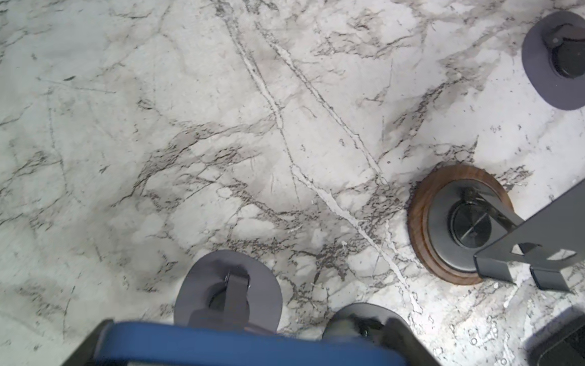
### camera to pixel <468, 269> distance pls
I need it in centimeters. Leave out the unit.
31.0

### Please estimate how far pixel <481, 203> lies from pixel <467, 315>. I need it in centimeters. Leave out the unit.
9.3

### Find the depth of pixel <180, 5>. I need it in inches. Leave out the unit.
10.0

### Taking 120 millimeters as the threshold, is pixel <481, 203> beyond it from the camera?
Yes.

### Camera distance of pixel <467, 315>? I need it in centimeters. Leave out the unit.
32.2

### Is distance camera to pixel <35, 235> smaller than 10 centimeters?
No.

